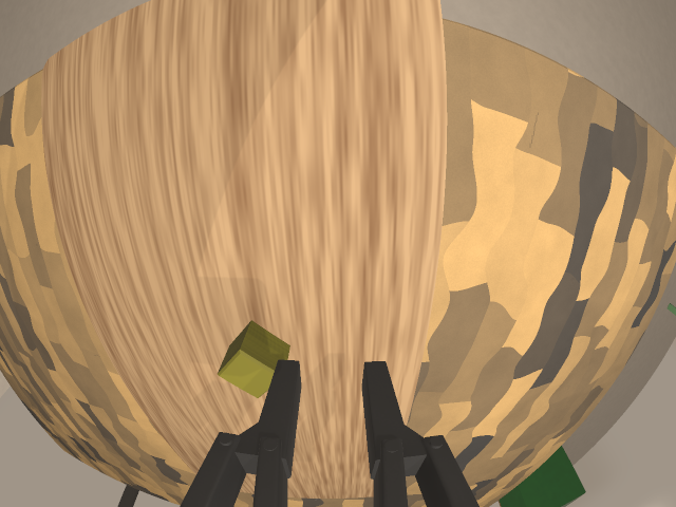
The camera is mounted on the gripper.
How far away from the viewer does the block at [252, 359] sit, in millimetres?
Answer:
Maybe 127 mm.
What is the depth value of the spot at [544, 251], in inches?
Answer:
About 5.4 in.
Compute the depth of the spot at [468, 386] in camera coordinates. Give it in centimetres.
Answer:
That's 17.8 cm.
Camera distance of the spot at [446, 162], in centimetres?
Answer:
Estimated at 11.8 cm.
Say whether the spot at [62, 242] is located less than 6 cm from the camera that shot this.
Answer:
no
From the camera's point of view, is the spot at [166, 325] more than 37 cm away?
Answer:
no
